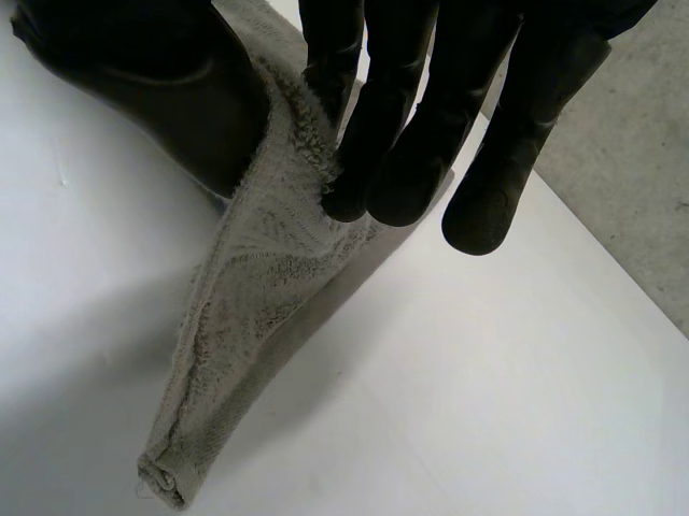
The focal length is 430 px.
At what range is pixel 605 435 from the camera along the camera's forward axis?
36.0 centimetres

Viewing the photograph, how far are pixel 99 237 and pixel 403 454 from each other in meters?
0.212

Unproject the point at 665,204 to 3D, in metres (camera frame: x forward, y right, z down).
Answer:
(0.563, 0.436, -0.067)

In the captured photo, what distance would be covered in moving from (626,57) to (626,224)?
222 millimetres

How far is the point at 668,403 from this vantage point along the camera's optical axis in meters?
0.450

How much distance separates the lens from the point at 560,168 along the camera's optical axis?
626mm

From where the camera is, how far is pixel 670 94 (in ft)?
1.732

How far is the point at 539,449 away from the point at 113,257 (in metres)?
0.316

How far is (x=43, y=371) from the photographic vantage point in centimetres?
18.7

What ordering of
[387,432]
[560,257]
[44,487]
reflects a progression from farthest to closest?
[560,257]
[387,432]
[44,487]

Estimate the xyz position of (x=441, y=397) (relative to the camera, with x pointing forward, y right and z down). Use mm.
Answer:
(288, 69, 97)

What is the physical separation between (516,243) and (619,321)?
166mm

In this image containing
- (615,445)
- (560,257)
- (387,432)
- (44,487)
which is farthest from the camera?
(560,257)

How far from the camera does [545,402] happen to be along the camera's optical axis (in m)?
0.342

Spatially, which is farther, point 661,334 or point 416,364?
point 661,334

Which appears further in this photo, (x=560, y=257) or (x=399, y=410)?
(x=560, y=257)

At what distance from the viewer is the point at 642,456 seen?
37.3 centimetres

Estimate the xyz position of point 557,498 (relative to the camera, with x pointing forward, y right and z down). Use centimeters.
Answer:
(29.7, 15.3, 17.3)

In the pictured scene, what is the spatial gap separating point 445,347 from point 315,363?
110 mm

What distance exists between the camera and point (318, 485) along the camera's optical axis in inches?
8.55

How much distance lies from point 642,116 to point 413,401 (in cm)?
52.4

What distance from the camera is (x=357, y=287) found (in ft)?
0.979

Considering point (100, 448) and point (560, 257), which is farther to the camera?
point (560, 257)
